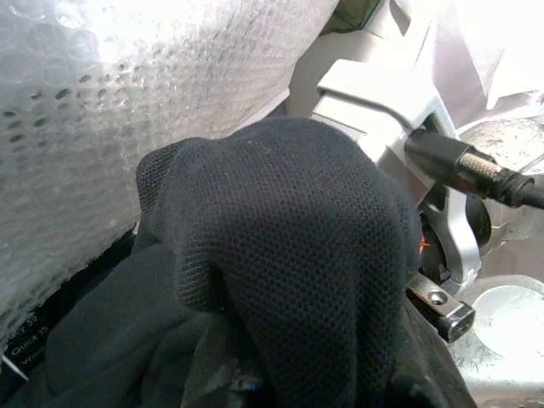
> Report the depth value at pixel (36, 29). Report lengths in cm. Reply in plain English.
About 8.8cm from the camera.
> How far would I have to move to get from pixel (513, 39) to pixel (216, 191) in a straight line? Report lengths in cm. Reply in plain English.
approx 34.4cm
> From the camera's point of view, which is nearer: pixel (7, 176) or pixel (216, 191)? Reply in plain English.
Pixel (216, 191) is nearer.
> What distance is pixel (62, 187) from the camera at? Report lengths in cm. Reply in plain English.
13.7cm from the camera.
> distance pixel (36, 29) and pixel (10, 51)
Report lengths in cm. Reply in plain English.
The distance is about 0.8cm.
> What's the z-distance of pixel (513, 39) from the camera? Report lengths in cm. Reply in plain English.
Around 29.5cm.
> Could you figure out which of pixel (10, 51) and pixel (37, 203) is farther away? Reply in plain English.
pixel (37, 203)
